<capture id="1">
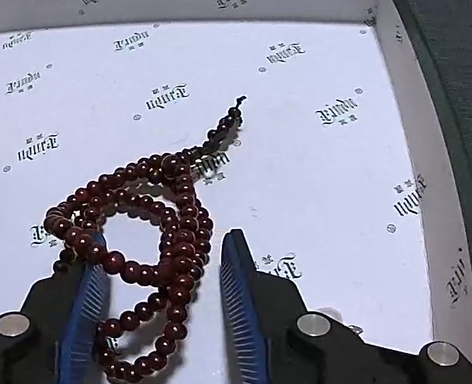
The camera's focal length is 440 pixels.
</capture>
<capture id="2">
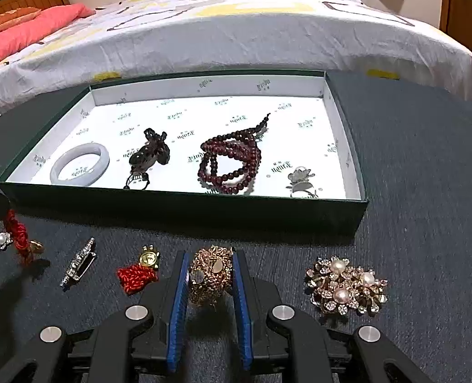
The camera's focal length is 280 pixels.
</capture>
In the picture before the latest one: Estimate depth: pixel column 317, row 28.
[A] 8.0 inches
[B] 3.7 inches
[A] 8.0 inches
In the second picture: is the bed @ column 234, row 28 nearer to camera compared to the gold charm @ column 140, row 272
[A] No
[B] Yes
[A] No
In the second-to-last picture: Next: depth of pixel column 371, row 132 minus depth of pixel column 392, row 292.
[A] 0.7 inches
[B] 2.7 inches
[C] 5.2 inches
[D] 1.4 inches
[D] 1.4 inches
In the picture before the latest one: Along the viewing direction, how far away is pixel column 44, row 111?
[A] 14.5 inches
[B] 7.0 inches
[B] 7.0 inches
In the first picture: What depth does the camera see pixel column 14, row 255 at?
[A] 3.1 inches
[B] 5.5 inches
[B] 5.5 inches
